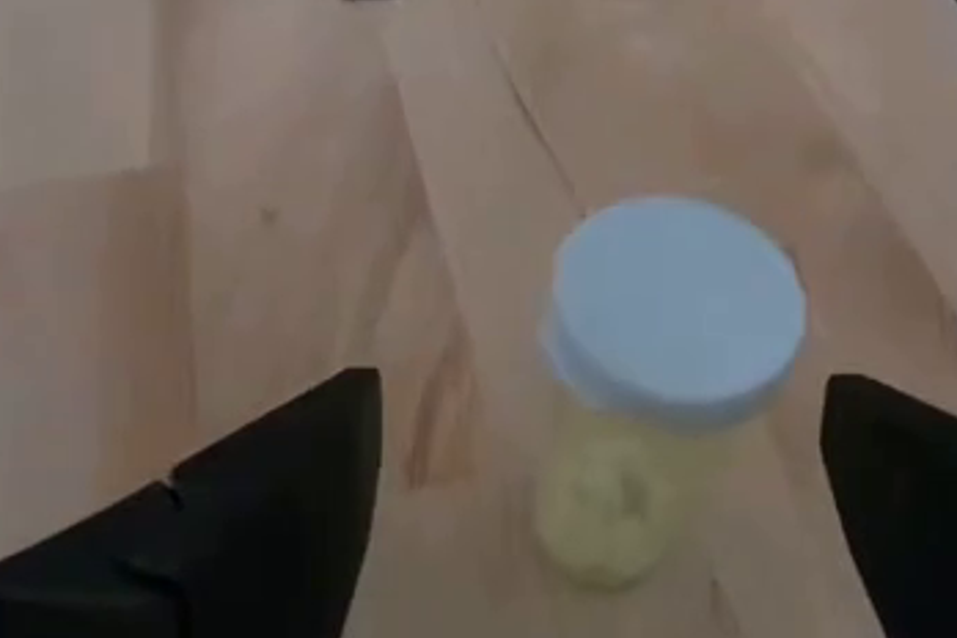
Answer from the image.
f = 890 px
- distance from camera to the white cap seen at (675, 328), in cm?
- 9.3 cm
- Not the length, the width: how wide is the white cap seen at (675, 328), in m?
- 0.027 m
